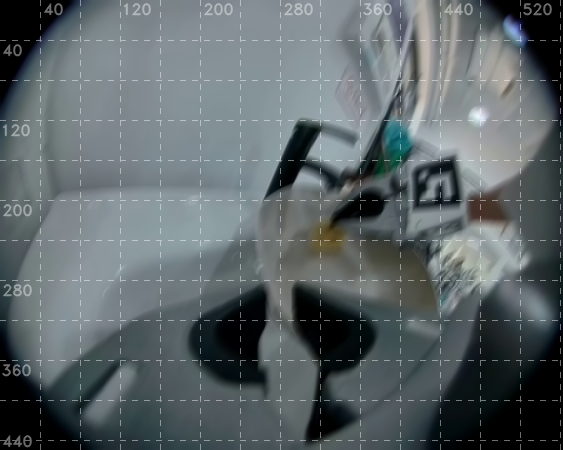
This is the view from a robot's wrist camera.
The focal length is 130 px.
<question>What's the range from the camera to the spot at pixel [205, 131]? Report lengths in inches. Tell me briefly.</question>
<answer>6.8 in or so.</answer>
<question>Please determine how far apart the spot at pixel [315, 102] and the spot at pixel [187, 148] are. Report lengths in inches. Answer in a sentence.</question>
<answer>It comes to 12.6 in.</answer>
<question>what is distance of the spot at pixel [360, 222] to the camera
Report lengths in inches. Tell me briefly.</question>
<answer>About 7.3 in from the camera.</answer>
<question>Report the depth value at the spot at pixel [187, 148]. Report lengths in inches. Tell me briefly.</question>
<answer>6.7 in.</answer>
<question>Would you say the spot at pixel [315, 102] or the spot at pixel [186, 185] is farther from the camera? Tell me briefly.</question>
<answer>the spot at pixel [315, 102]</answer>
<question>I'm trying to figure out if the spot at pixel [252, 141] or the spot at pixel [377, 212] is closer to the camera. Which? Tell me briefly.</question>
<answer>Should be the spot at pixel [377, 212].</answer>
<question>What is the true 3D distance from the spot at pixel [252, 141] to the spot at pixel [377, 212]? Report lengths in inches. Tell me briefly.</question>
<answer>Approximately 10.1 in.</answer>
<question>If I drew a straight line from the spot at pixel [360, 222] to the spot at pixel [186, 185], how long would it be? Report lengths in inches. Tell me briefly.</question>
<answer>Straight line: 11.8 in.</answer>
